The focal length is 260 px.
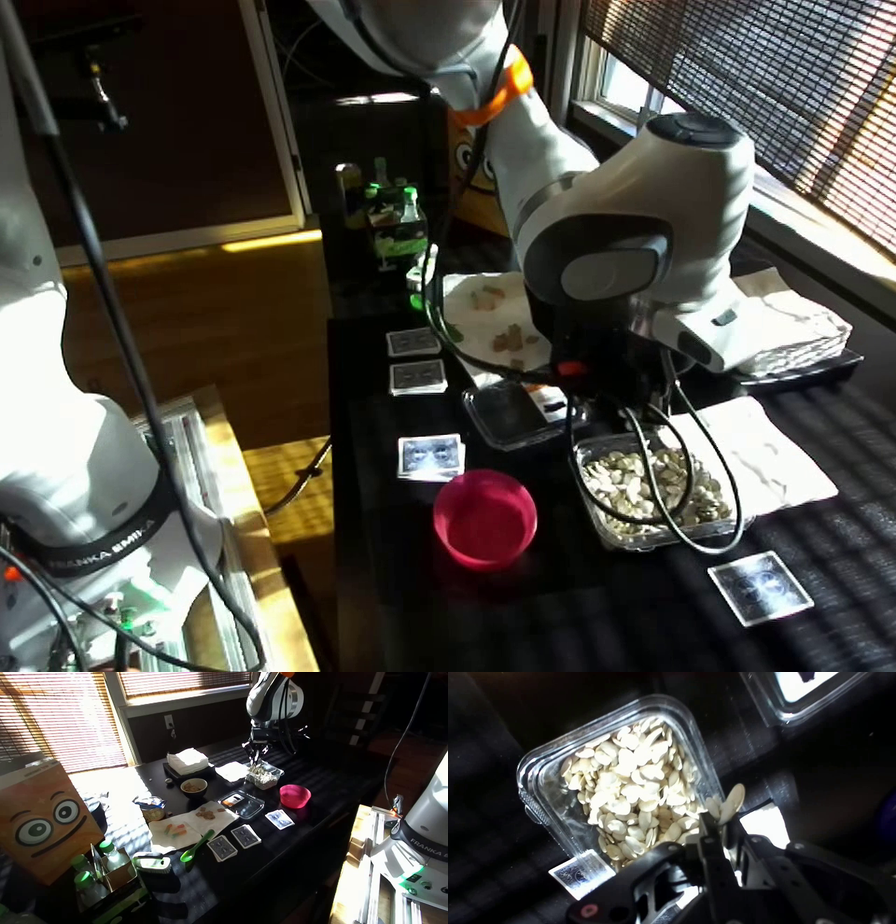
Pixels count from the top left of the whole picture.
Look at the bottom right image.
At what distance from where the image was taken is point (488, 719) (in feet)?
0.760

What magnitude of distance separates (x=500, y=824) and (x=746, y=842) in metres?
0.274

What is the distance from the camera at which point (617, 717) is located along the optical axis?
0.226 meters

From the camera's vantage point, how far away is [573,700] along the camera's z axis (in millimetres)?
232

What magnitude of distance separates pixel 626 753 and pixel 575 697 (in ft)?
0.221

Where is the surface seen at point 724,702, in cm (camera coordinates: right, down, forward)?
(4.9, -9.3, 24.6)

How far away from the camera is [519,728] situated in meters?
0.238

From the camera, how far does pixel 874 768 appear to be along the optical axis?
296 millimetres

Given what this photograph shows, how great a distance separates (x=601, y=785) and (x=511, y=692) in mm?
110

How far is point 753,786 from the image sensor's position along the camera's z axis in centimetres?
29.2

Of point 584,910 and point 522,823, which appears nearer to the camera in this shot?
point 584,910

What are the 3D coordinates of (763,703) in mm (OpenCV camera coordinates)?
(88, -94, 250)

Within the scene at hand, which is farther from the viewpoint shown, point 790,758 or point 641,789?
point 790,758

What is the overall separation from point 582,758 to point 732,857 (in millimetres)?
161

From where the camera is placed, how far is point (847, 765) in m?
0.291

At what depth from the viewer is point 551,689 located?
8.89 inches

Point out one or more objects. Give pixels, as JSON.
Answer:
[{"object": "clear plastic container", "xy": [709, 766]}]

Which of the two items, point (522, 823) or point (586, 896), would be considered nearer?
point (586, 896)
